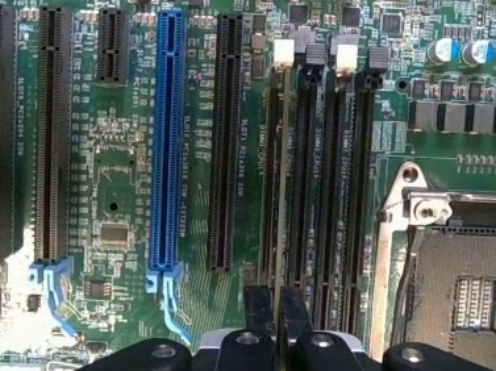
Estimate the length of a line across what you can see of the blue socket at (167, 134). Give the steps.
Physical size ≈ 9.0 cm
Opposite edges: (163, 274), (172, 10)
Apparent size = √((172 − 163)² + (274 − 10)²) = 264 px
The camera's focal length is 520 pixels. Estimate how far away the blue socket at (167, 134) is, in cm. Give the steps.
Depth = focal length × physical size ÷ apparent size = 520 × 9.0 ÷ 264 = 17.7 cm
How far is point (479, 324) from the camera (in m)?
0.191
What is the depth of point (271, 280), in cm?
18.9
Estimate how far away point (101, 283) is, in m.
0.189
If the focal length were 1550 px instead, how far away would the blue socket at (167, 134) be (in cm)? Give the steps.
Depth = focal length × physical size ÷ apparent size = 1550 × 9.0 ÷ 264 = 52.8 cm
